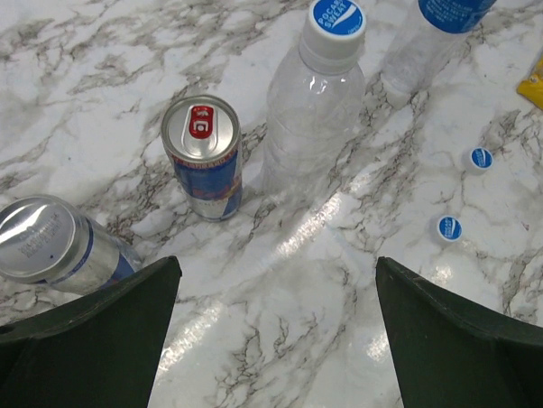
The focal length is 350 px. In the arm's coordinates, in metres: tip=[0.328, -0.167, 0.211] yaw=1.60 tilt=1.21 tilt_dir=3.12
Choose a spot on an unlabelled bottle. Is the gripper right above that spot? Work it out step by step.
Unlabelled bottle: at (316, 99)
Where the gripper would land: (261, 308)
Gap right in the picture ≈ 0.022 m
Gap up in the picture ≈ 0.096 m
Picture right, in the arm's axes = (cos(yaw), sin(yaw)) = (cos(1.60), sin(1.60)) = (-0.029, 1.000)
Picture up, in the arm's axes = (-sin(yaw), cos(yaw)) = (-1.000, -0.029)
Move = gap right × picture right + gap up × picture up = 0.022 × (-0.029, 1.000) + 0.096 × (-1.000, -0.029) = (-0.097, 0.019) m
Goal = tip + move = (0.328, -0.167) + (-0.097, 0.019) = (0.231, -0.148) m
Length of the move = √((-0.097)² + 0.019²) = 0.099 m
Lined up (within 0.02 m)? 0.099 ≥ 0.02, so no
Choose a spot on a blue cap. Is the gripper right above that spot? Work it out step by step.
Blue cap: at (334, 18)
Where the gripper would land: (261, 308)
Gap right in the picture ≈ 0.025 m
Gap up in the picture ≈ 0.115 m
Picture right, in the arm's axes = (cos(yaw), sin(yaw)) = (cos(1.60), sin(1.60)) = (-0.029, 1.000)
Picture up, in the arm's axes = (-sin(yaw), cos(yaw)) = (-1.000, -0.029)
Move = gap right × picture right + gap up × picture up = 0.025 × (-0.029, 1.000) + 0.115 × (-1.000, -0.029) = (-0.116, 0.022) m
Goal = tip + move = (0.328, -0.167) + (-0.116, 0.022) = (0.212, -0.145) m
Length of the move = √((-0.116)² + 0.022²) = 0.118 m
Lined up (within 0.02 m)? 0.118 ≥ 0.02, so no
